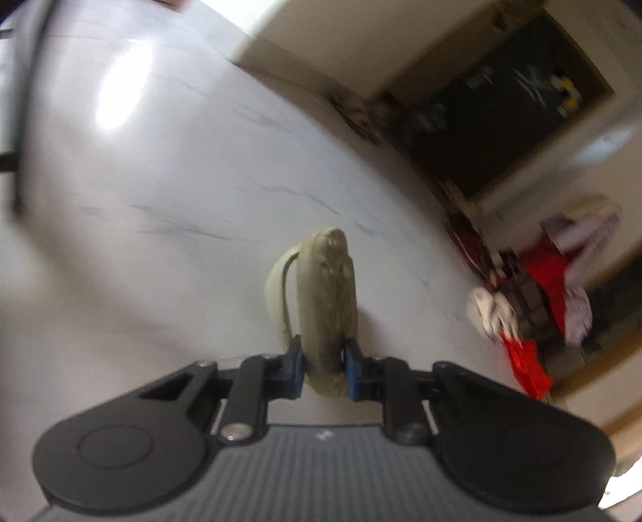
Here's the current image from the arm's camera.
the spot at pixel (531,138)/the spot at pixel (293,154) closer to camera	spot at pixel (293,154)
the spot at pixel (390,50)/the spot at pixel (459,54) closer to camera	spot at pixel (390,50)
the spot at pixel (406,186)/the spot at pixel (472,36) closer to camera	spot at pixel (406,186)
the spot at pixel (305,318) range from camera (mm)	126
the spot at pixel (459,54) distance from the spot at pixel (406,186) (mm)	1360
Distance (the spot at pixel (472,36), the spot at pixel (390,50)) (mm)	848
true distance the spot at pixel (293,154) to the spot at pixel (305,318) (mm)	473
